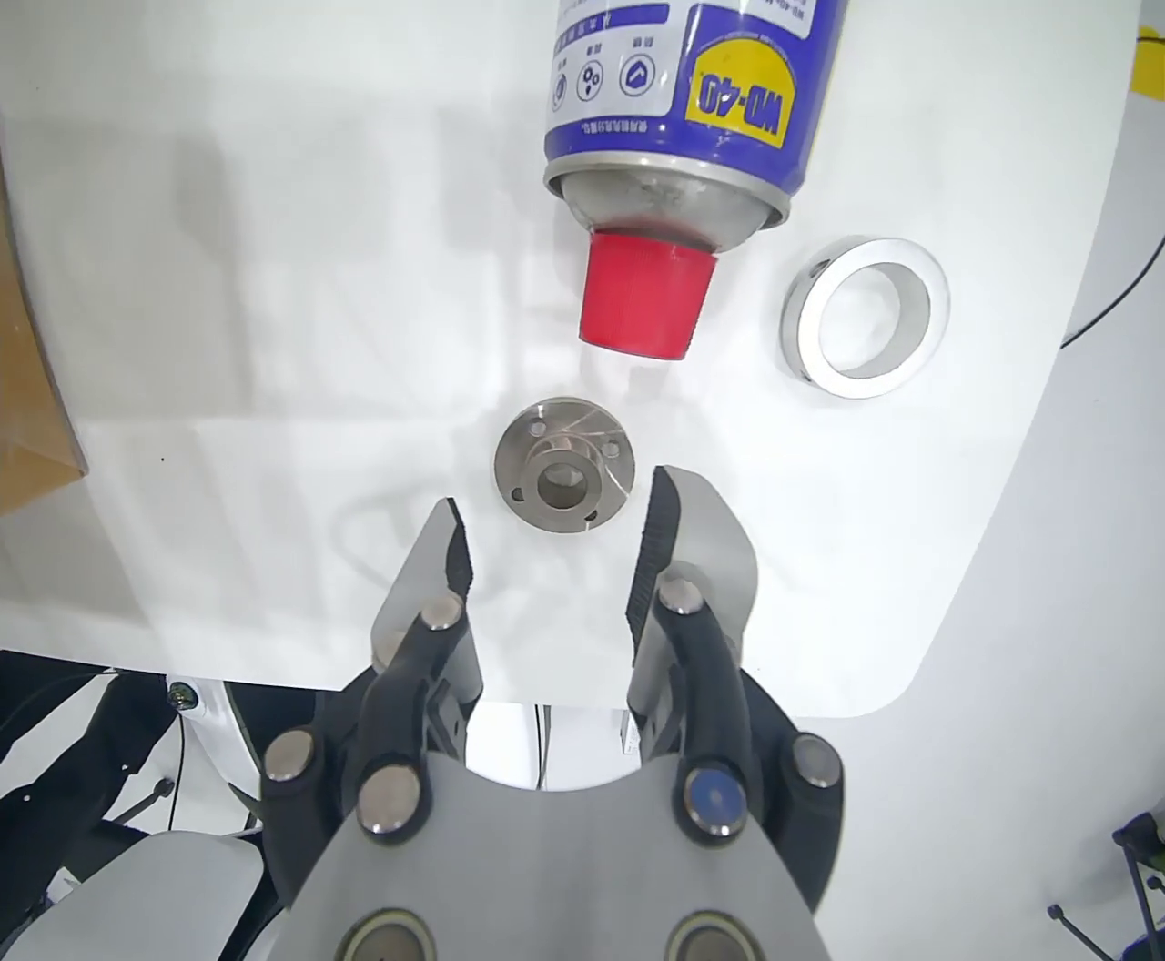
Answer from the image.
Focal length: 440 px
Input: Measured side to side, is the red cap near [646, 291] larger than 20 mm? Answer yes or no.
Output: yes
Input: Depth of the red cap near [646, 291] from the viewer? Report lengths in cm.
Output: It's 11.2 cm away.
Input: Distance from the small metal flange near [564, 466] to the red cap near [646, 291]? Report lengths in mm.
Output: My estimate is 80 mm.
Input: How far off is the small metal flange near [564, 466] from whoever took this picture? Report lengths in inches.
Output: Roughly 7.0 in from the viewpoint.
